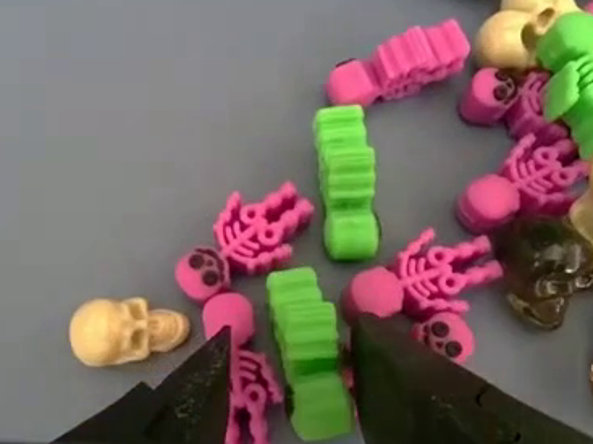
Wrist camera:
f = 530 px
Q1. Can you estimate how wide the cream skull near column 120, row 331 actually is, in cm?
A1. 1.3 centimeters

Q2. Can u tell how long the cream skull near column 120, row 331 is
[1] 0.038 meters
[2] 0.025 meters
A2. 2

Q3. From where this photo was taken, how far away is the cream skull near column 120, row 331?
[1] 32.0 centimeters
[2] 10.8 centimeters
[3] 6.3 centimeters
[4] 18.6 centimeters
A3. 2

